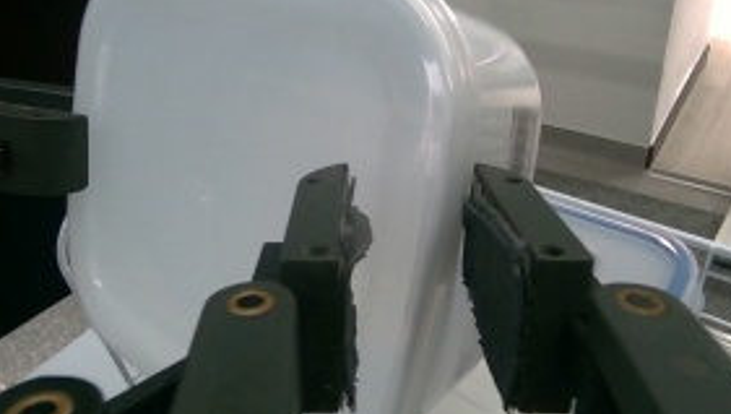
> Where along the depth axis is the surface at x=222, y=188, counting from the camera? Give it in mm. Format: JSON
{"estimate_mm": 153}
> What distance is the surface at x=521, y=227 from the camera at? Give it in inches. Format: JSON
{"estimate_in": 3.2}
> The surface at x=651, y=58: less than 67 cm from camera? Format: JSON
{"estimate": false}
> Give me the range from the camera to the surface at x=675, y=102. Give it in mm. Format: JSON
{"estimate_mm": 1779}
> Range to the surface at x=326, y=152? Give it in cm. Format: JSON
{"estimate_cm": 12.2}
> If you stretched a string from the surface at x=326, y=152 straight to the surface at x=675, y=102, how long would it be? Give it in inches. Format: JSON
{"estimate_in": 77.0}
